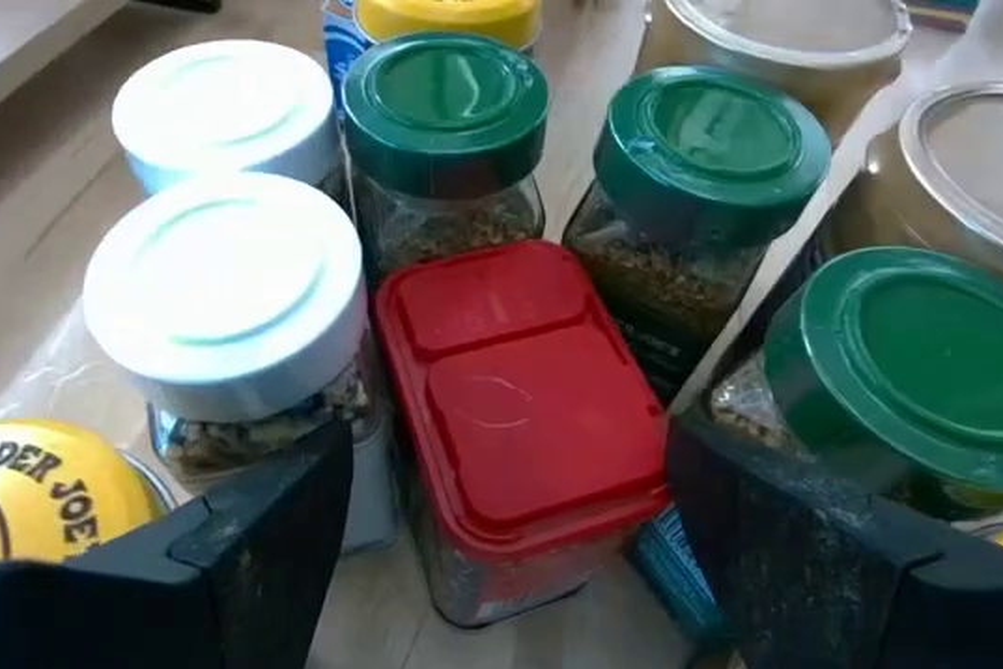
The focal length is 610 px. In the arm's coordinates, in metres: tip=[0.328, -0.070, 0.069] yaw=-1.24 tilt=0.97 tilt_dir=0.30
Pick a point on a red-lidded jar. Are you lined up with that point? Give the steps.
Red-lidded jar: pixel (520, 404)
Spot straight below the gripper: (502, 446)
Error right in the image ~ 0.004 m
Error up in the image ~ 0.007 m
Image right, in the arm's axes = (cos(yaw), sin(yaw)) = (cos(-1.24), sin(-1.24)) = (0.325, -0.946)
Image up, in the arm's axes = (-sin(yaw), cos(yaw)) = (0.946, 0.325)
Move = error right * image right + error up * image up = 0.004 * (0.325, -0.946) + 0.007 * (0.946, 0.325) = (0.008, -0.002) m
New position = tip + move = (0.328, -0.070) + (0.008, -0.002) = (0.336, -0.072) m
Distance to move = sqrt(0.008**2 + (-0.002)**2) = 0.008 m
Lined up (within 0.02 m)? 0.008 < 0.02, so yes
